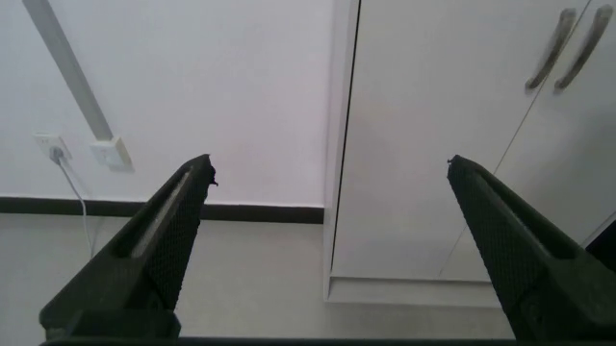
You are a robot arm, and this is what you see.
| camera depth of the spot at (x=568, y=148) (centimeters) | 44.8 |
| the spot at (x=47, y=72) camera range (centimeters) | 66.1 |
| camera range to the spot at (x=377, y=294) (centimeters) | 79.0 |
| point-to-point distance the spot at (x=602, y=79)–the spot at (x=439, y=99) (centimeters) | 20.1 |
| closest to lens, the spot at (x=439, y=99) or the spot at (x=494, y=319) | spot at (x=439, y=99) |
